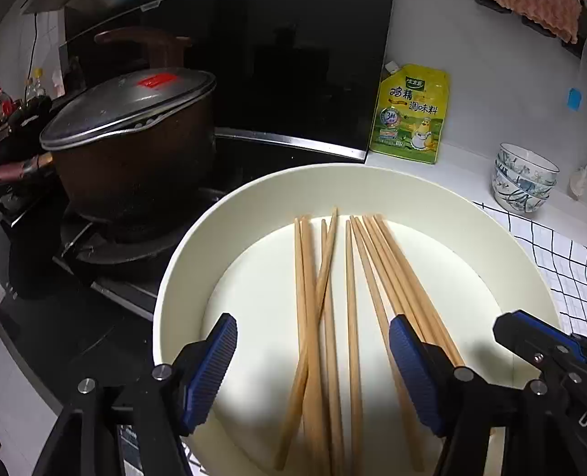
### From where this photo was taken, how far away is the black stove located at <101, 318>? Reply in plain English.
Roughly 213 millimetres from the viewpoint.

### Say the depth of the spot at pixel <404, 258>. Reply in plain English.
243 millimetres, roughly.

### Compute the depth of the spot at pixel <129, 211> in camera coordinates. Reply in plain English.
About 215 millimetres from the camera.

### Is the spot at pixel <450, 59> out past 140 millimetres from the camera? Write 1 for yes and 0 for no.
1

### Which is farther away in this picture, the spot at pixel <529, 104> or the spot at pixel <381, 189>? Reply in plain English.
That's the spot at pixel <529, 104>.

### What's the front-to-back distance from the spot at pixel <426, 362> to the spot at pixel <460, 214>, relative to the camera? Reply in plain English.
It's 159 millimetres deeper.

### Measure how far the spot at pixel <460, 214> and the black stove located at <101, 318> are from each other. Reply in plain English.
That's roughly 363 millimetres.

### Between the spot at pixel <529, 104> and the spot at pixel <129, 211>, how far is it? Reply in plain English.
Best guess: 621 millimetres.

